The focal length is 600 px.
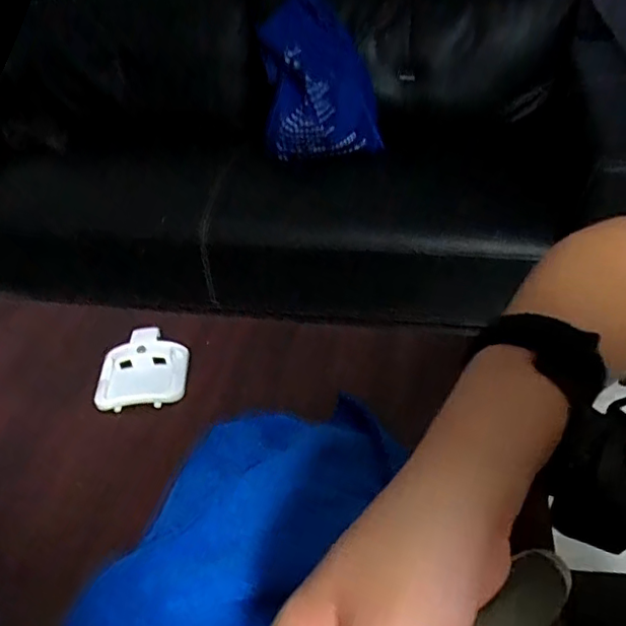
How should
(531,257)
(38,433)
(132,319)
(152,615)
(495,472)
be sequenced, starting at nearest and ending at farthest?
(495,472) → (152,615) → (38,433) → (132,319) → (531,257)

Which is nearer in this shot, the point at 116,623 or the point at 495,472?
the point at 495,472

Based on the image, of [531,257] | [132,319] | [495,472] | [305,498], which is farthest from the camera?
[531,257]

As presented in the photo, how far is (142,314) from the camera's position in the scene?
547mm

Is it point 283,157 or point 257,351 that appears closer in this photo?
point 257,351

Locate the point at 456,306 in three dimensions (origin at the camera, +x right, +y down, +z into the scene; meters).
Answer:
(0.343, -0.015, 1.440)

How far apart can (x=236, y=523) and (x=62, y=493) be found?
17.4 cm

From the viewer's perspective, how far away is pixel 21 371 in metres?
0.508

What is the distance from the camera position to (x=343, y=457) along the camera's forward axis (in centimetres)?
38.2

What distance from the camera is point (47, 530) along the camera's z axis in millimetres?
398

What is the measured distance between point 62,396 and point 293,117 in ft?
3.548

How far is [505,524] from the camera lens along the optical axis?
219mm

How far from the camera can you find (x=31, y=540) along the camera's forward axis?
1.284 ft

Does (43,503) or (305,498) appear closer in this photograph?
(305,498)

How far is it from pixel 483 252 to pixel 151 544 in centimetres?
107.8

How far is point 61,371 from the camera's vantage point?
1.663 feet

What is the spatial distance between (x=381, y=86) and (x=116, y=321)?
1232 millimetres

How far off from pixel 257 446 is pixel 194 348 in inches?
7.14

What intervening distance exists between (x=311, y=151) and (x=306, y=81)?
162mm

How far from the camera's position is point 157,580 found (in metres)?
0.302

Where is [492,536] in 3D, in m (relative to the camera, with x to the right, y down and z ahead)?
(0.064, 0.079, 0.215)

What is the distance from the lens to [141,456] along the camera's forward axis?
44.2 cm

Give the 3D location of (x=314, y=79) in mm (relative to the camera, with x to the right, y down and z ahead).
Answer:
(2, -546, 1391)
